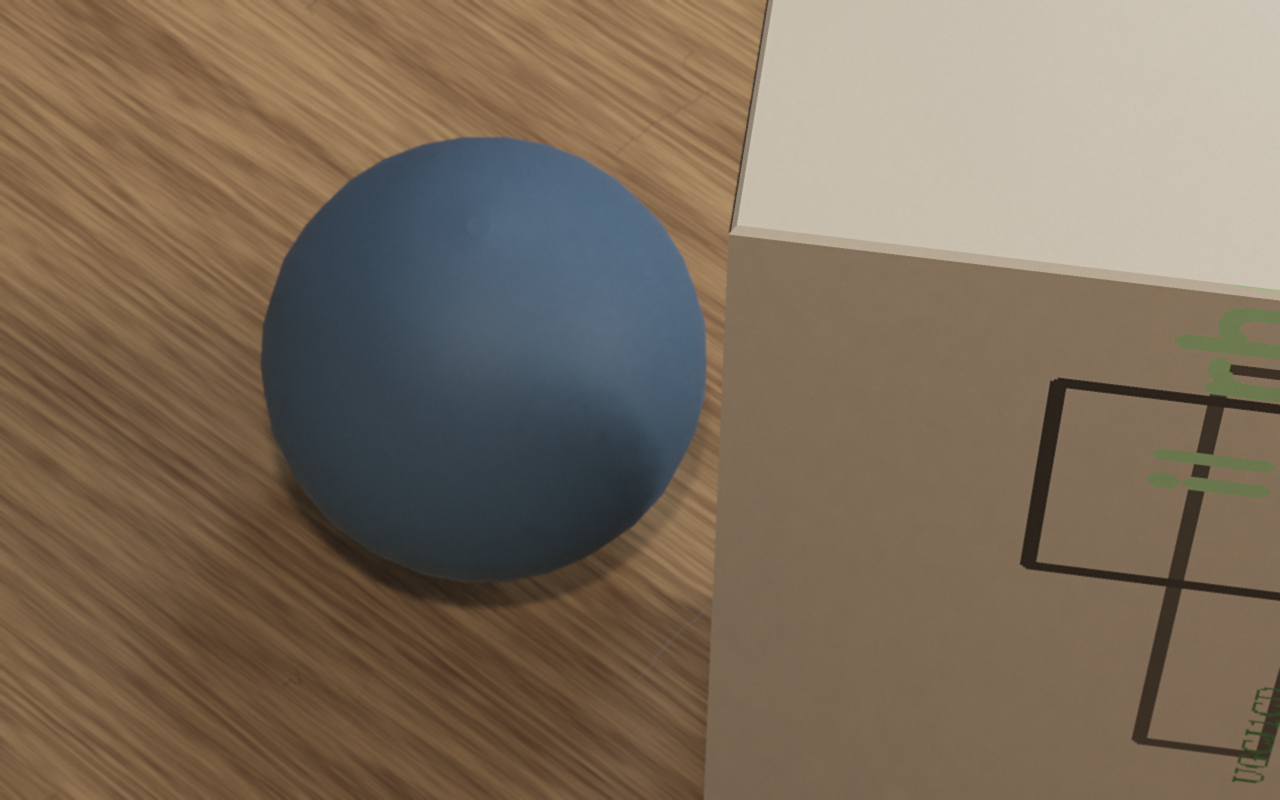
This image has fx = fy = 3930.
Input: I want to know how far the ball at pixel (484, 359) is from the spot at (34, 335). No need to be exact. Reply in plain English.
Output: About 4 in, straight-line.
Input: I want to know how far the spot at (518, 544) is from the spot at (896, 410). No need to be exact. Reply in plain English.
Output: About 5 in, straight-line.
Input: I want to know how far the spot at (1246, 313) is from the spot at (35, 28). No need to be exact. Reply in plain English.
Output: About 12 in, straight-line.
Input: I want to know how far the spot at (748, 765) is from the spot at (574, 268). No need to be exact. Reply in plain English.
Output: About 3 in, straight-line.
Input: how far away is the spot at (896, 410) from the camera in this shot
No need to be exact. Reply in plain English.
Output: Roughly 18 in.
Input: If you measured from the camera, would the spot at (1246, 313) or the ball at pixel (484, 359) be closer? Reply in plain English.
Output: It's the spot at (1246, 313).
